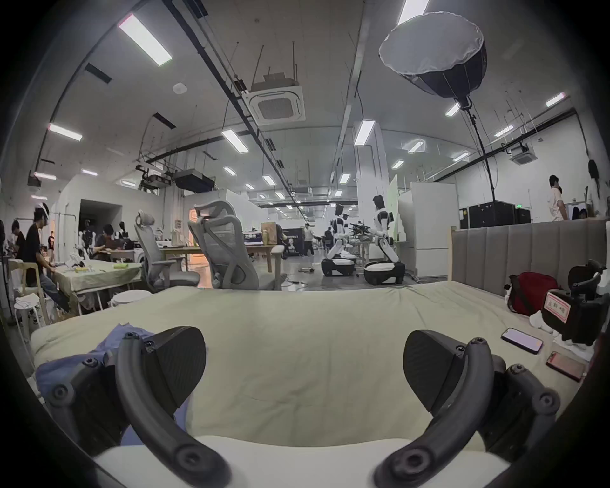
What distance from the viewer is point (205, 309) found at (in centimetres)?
70.6

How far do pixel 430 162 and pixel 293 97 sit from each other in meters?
6.67

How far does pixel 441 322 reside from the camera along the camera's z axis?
48.0cm

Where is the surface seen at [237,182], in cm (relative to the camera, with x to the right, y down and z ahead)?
(-302.0, -275.7, 737.2)

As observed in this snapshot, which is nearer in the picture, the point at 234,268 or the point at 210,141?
the point at 234,268

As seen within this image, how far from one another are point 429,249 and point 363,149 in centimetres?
451.8

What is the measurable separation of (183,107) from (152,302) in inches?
222.71

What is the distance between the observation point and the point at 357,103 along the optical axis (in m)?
4.07

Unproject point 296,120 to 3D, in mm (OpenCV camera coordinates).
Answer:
(-178, -2453, 3027)

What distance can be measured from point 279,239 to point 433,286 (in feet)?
5.32

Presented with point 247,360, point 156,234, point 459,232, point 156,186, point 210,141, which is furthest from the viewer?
point 156,186

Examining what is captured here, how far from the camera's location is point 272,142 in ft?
20.56

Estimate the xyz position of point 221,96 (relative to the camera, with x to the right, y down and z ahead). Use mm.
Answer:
(-2195, -3863, 3330)

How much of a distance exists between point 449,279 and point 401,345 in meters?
0.92

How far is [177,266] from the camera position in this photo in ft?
5.73

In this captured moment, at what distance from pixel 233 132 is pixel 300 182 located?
16.406 ft

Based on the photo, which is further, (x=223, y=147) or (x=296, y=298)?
(x=223, y=147)

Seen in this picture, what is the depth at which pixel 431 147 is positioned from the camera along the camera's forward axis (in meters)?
5.51

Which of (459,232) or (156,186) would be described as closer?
(459,232)

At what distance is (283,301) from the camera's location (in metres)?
0.86

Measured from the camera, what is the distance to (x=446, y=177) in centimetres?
604.9

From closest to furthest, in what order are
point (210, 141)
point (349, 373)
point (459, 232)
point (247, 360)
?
1. point (349, 373)
2. point (247, 360)
3. point (459, 232)
4. point (210, 141)

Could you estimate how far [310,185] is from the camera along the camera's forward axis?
26.956ft
